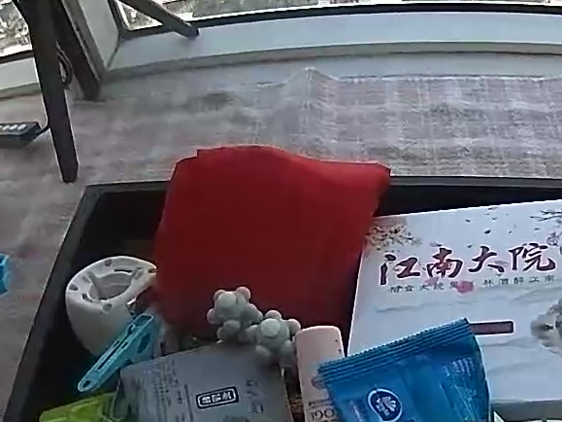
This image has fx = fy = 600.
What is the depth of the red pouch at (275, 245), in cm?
30.7
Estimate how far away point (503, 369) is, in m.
0.248
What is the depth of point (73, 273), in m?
0.320
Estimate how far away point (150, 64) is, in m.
0.482
